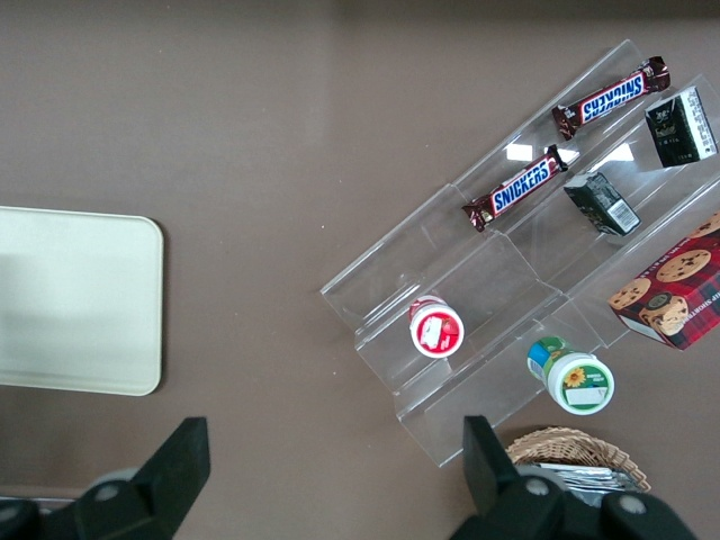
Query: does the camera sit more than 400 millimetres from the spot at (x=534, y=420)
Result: Yes.
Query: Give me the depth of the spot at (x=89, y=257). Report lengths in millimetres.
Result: 616 millimetres.
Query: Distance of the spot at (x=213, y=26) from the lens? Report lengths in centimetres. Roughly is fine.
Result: 57 centimetres.
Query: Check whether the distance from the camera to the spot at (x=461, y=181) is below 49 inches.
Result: Yes.
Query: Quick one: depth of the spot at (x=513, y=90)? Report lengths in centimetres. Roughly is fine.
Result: 57 centimetres.
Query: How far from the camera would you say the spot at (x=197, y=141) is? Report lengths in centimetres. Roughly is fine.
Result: 59 centimetres.
